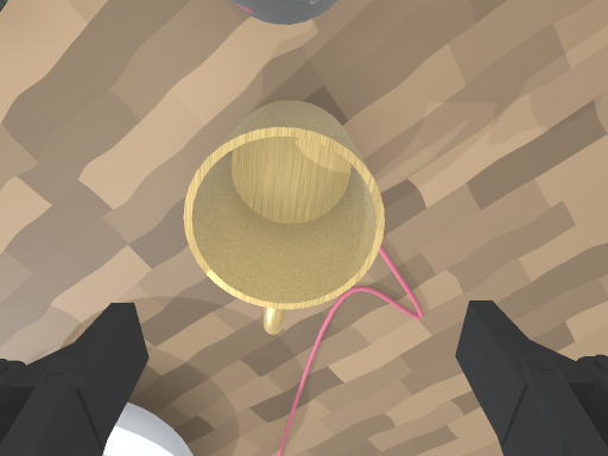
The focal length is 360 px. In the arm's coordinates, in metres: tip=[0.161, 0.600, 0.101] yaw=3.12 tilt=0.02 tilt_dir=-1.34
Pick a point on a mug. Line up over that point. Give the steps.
Mug: at (285, 210)
Going straight down, the gripper lands at: (302, 205)
Error right in the image ≈ -0.010 m
Error up in the image ≈ -0.003 m
Image right, in the arm's axes = (cos(yaw), sin(yaw)) = (cos(3.12), sin(3.12)) = (-1.000, 0.022)
Image up, in the arm's axes = (-sin(yaw), cos(yaw)) = (-0.022, -1.000)
Move = error right × image right + error up × image up = -0.010 × (-1.000, 0.022) + (-0.003) × (-0.022, -1.000) = (0.010, 0.003) m
Target = tip + move = (0.161, 0.600) + (0.010, 0.003) = (0.171, 0.603) m
Length of the move = √(0.010² + 0.003²) = 0.010 m
Lined up already (within 0.02 m)? 0.010 < 0.02, so yes
